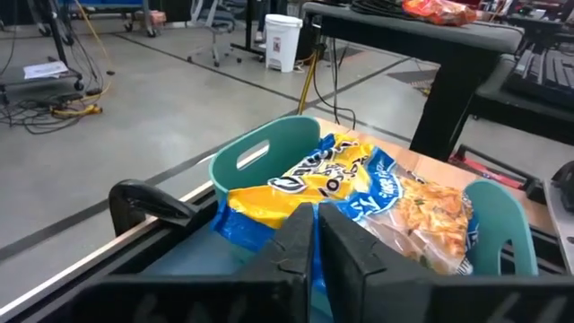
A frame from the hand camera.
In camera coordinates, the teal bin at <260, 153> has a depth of 25.7 cm.
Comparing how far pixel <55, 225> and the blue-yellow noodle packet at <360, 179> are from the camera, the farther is pixel <55, 225>.
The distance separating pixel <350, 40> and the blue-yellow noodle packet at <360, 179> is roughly 57.7 cm.
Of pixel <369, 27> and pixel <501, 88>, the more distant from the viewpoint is pixel <369, 27>.
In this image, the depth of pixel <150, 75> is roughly 294.8 cm.
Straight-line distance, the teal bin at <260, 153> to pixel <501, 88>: 51.8 cm.
